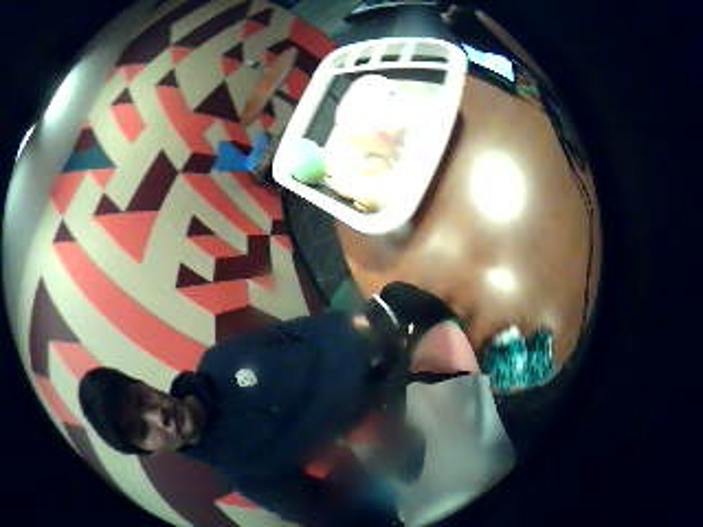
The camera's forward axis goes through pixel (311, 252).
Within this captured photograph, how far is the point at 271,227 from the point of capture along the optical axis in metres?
2.001

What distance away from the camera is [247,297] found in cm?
125.0

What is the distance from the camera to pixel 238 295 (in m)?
1.213

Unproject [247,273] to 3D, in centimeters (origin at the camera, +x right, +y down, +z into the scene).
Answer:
(-55.9, 18.7, 141.4)

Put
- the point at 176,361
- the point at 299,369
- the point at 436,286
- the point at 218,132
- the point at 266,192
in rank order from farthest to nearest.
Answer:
the point at 266,192
the point at 218,132
the point at 176,361
the point at 299,369
the point at 436,286

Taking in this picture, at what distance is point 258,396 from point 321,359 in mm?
202

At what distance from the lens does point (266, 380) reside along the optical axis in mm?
305

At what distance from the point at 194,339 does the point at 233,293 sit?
18.21 inches

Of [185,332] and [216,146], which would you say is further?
[216,146]

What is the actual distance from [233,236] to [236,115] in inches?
62.13

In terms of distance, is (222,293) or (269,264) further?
(269,264)

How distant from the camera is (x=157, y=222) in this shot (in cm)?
109.2

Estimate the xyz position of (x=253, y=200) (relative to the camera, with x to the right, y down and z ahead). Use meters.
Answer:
(-0.723, -0.639, 2.014)

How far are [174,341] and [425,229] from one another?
1199 mm

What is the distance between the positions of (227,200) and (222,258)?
0.741m

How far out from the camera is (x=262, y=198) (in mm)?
2148

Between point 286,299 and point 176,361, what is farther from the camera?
point 286,299

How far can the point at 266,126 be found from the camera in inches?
77.92

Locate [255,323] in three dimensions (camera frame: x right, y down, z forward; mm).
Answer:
(-398, 516, 1124)

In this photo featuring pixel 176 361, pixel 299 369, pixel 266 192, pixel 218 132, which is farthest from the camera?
pixel 266 192

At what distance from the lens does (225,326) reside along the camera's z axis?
3.207ft

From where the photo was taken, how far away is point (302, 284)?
5.672ft

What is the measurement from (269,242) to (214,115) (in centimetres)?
172.1
